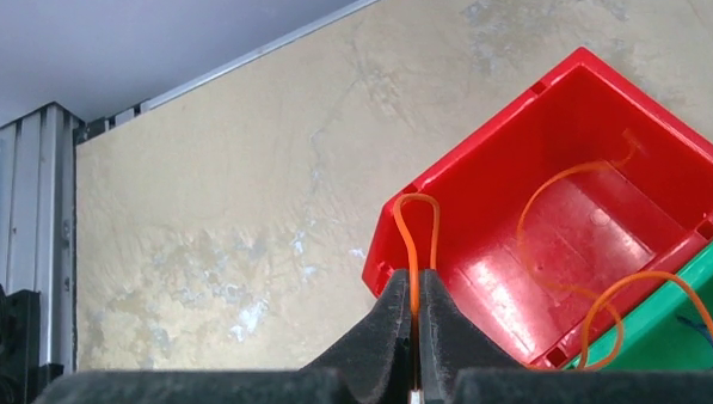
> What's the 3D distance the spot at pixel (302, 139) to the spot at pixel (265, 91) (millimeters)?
68
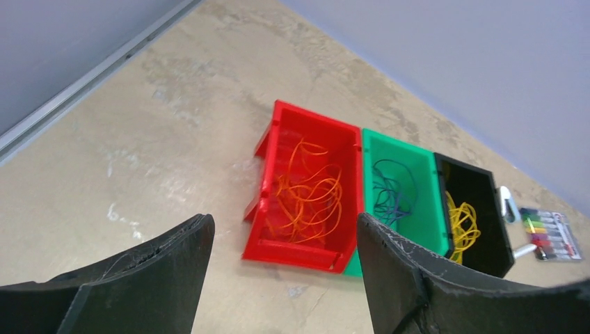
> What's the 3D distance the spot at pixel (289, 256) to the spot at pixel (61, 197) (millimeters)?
238
